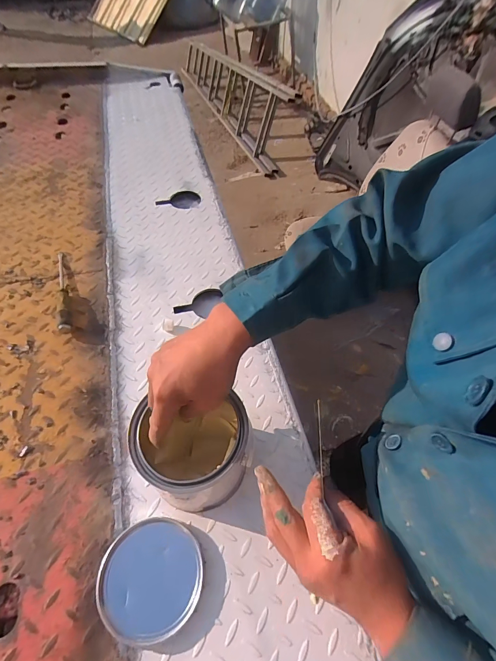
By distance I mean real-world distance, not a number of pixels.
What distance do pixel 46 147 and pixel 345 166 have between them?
5.207 ft

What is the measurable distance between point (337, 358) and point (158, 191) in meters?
1.078

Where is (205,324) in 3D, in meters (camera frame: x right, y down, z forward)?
(-0.048, -0.007, 0.381)

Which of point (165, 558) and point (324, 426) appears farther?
point (324, 426)

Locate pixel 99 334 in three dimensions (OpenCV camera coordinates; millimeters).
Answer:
(-302, 8, 689)

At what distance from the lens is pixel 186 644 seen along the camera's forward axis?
16.68 inches

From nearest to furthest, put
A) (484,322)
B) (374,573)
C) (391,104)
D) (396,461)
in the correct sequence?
1. (484,322)
2. (374,573)
3. (396,461)
4. (391,104)

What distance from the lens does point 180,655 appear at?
1.371ft

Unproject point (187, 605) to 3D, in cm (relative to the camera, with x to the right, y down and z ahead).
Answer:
(-7.9, 36.0, 44.3)

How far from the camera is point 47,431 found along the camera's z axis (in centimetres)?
56.8

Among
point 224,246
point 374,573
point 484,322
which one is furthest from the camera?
point 224,246

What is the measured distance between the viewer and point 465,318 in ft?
0.847

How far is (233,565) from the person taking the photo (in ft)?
1.547

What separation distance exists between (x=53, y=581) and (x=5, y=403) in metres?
0.300

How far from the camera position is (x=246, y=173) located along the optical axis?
2.444 metres

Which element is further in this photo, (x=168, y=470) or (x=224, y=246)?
(x=224, y=246)

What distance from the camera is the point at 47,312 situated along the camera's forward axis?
711 mm

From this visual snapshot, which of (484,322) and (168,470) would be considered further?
(168,470)

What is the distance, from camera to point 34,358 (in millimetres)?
647

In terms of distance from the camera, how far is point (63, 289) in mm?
740

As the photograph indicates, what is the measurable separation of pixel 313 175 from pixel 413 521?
2364 mm

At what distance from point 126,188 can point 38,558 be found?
2.953 feet

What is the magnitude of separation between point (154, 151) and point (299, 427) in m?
1.016
